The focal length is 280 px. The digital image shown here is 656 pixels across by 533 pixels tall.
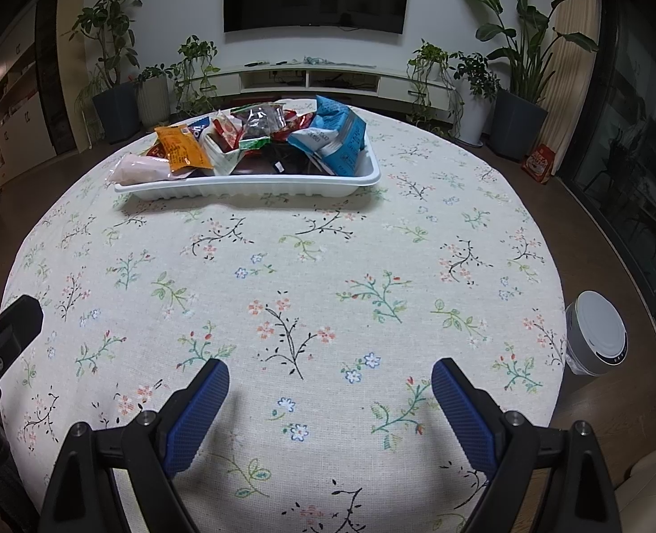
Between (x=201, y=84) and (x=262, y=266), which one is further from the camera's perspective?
(x=201, y=84)

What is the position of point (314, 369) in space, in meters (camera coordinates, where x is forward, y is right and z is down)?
(0.134, -0.007, 0.052)

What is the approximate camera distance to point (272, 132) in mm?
246

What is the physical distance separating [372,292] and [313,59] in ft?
6.834

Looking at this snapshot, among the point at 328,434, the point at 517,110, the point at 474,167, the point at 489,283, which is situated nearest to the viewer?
the point at 328,434

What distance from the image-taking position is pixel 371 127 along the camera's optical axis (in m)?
0.393

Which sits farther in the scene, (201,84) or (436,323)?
(201,84)

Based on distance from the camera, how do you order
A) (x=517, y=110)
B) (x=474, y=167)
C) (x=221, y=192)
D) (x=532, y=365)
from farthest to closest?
(x=517, y=110) > (x=474, y=167) > (x=221, y=192) > (x=532, y=365)

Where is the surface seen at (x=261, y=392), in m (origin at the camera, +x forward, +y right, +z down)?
(0.123, -0.033, 0.062)

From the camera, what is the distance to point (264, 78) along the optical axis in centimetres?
165.4

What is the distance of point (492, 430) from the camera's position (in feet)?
0.190

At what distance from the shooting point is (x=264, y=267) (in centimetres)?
18.0

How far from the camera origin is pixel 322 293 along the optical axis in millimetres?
168

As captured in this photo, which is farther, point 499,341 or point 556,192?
point 556,192

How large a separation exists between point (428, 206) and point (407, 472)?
21.8 centimetres

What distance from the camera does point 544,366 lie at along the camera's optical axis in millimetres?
134

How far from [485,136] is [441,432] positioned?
247.8 cm

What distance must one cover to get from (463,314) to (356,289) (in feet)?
0.239

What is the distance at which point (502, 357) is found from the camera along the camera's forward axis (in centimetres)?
13.9

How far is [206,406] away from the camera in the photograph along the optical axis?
83 mm

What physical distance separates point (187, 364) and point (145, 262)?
0.100m

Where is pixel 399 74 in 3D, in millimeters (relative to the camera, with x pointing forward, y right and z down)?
(1460, 466, -1286)

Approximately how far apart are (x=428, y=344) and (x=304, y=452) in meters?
0.090
